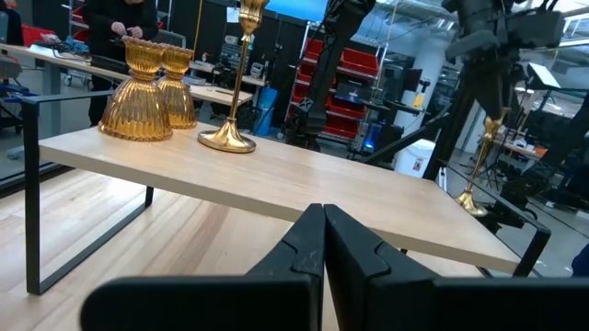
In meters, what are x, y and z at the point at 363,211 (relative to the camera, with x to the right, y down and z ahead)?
(0.058, 0.038, 0.259)

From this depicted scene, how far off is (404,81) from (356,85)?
632mm

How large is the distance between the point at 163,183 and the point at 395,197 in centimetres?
22.5

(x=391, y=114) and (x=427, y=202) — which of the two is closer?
(x=427, y=202)

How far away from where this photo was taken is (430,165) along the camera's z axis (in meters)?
0.76

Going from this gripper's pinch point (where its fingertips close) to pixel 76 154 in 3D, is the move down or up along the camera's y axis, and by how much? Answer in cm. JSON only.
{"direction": "up", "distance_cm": 3.0}

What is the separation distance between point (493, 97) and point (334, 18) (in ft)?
1.27

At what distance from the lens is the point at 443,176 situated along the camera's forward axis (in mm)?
744

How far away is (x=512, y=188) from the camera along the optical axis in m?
0.79

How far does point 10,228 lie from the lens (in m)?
0.34

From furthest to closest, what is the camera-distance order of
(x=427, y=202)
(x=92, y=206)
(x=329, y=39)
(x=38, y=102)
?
(x=329, y=39) → (x=92, y=206) → (x=427, y=202) → (x=38, y=102)

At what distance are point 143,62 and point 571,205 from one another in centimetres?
427.0

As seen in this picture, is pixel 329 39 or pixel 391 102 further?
pixel 391 102

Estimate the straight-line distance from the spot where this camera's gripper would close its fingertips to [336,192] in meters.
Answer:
0.18

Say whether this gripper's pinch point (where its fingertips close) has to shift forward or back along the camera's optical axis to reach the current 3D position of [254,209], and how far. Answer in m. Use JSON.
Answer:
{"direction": "forward", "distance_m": 0.121}

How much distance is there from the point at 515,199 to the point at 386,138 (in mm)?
2949

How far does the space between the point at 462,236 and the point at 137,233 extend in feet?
1.23

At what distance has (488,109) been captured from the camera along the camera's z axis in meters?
0.42

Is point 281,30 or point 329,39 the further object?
point 281,30

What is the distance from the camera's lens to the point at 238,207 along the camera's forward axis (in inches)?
9.07

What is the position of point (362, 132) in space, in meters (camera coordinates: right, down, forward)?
(0.946, -0.515, 4.327)

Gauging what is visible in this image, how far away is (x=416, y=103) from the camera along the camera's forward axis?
3.76 m

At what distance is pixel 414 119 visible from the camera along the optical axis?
3.72 meters

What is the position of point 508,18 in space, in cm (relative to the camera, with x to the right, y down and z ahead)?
(29.5, -20.9, 41.1)

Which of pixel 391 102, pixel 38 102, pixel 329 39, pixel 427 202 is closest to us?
pixel 38 102

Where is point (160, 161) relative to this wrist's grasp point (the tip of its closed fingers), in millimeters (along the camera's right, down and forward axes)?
(-126, -25, 142)

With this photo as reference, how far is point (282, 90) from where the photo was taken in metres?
4.55
